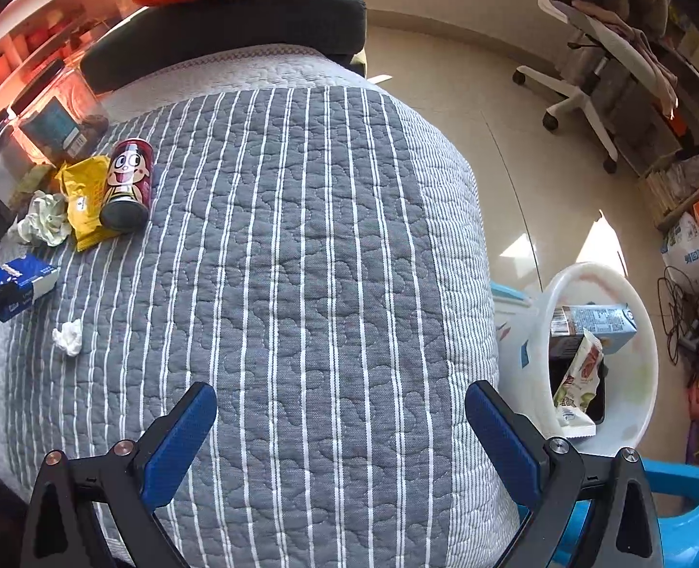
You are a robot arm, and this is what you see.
Check whether the distance from the camera to pixel <374, 350> exceeds 10 inches.
no
Check whether the distance from the camera to pixel <410, 138> exceeds 25 inches.
no
Check whether the distance from the camera to pixel <127, 215> exceeds 5 inches.
yes
Check whether the distance from the camera to pixel <576, 218> exceeds 38 inches.
no
Check whether the distance from the camera to pixel <530, 193> exceeds 60 inches.
no
Check whether the distance from the camera to pixel <241, 156> exceeds 5.9 inches.
yes
